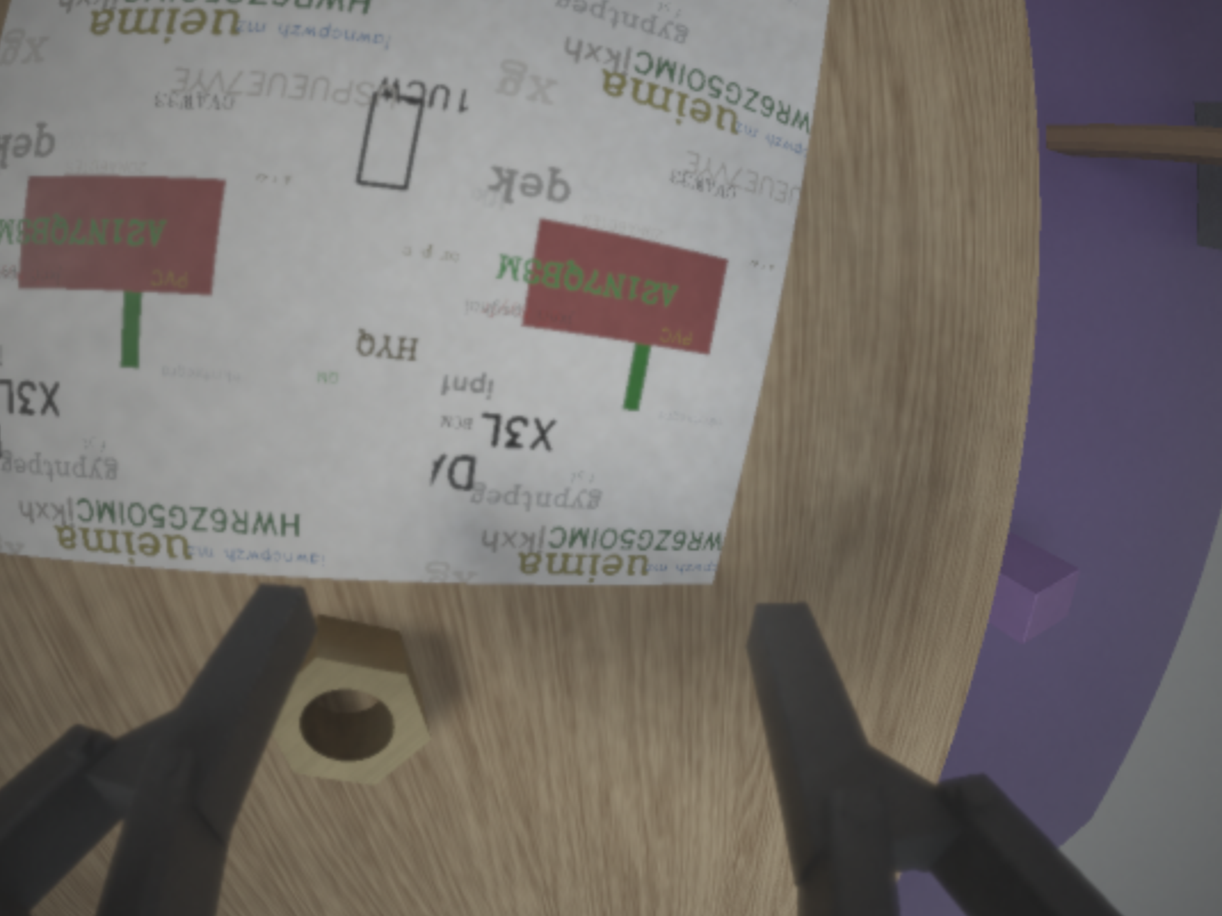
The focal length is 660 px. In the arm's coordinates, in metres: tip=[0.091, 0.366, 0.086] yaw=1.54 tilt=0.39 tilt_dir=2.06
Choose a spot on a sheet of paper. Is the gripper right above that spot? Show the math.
Sheet of paper: pixel (387, 245)
Where the gripper would land: (457, 476)
Offset right in the image: about -0.014 m
Offset up in the image: about 0.056 m
Image right, in the arm's axes = (cos(yaw), sin(yaw)) = (cos(1.54), sin(1.54)) = (0.031, 1.000)
Image up, in the arm's axes = (-sin(yaw), cos(yaw)) = (-1.000, 0.031)
Move = offset right * image right + offset up * image up = -0.014 * (0.031, 1.000) + 0.056 * (-1.000, 0.031) = (-0.056, -0.012) m
Target = tip + move = (0.091, 0.366) + (-0.056, -0.012) = (0.035, 0.354) m
Length of the move = sqrt((-0.056)^2 + (-0.012)^2) = 0.057 m
Lined up (within 0.02 m)? 0.057 >= 0.02, so no
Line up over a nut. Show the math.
Nut: pixel (362, 732)
Where the gripper would land: (457, 476)
Offset right in the image: about -0.032 m
Offset up in the image: about -0.068 m
Image right, in the arm's axes = (cos(yaw), sin(yaw)) = (cos(1.54), sin(1.54)) = (0.031, 1.000)
Image up, in the arm's axes = (-sin(yaw), cos(yaw)) = (-1.000, 0.031)
Move = offset right * image right + offset up * image up = -0.032 * (0.031, 1.000) + (-0.068) * (-1.000, 0.031) = (0.067, -0.034) m
Target = tip + move = (0.091, 0.366) + (0.067, -0.034) = (0.158, 0.332) m
Length of the move = sqrt(0.067^2 + (-0.034)^2) = 0.075 m
Already lined up (within 0.02 m)? 0.075 >= 0.02, so no
